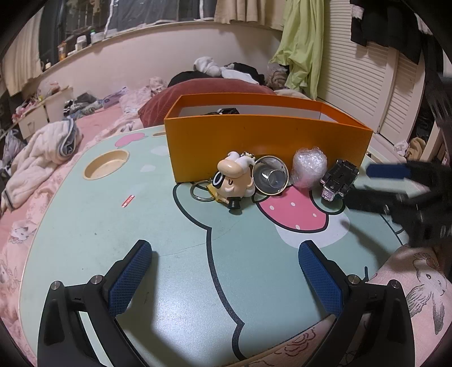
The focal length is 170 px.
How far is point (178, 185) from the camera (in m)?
0.170
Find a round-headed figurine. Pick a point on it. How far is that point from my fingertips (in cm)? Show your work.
Where the fingertips would meet: at (225, 237), depth ≈ 13.1 cm
Round-headed figurine: at (233, 182), depth ≈ 13.4 cm
Forward = object depth - fingertip depth = 13.4 - 13.1 = 0.3 cm
Right of the fingertips ≈ 0.6 cm
Down from the fingertips ≈ -4.2 cm
Distance = sqrt(forward^2 + right^2 + down^2) = sqrt(0.3^2 + 0.6^2 + (-4.2)^2) = 4.3 cm
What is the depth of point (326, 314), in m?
0.077
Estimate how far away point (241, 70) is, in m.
0.977
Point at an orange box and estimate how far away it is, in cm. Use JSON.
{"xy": [272, 125], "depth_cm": 13.9}
